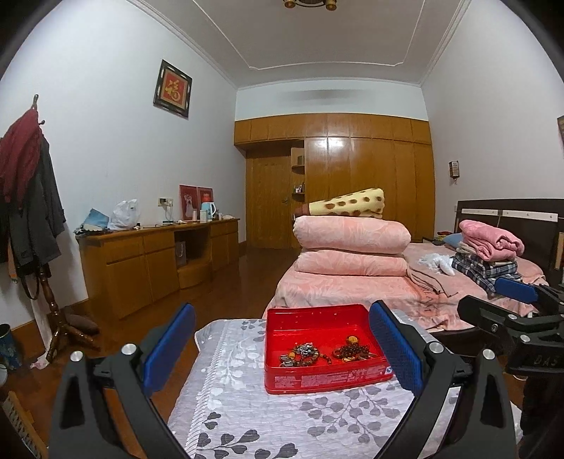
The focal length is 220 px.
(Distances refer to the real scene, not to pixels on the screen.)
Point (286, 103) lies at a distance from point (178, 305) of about 3.6 m.
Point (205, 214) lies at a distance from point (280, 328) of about 2.1 m.
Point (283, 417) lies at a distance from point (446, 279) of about 1.1 m.
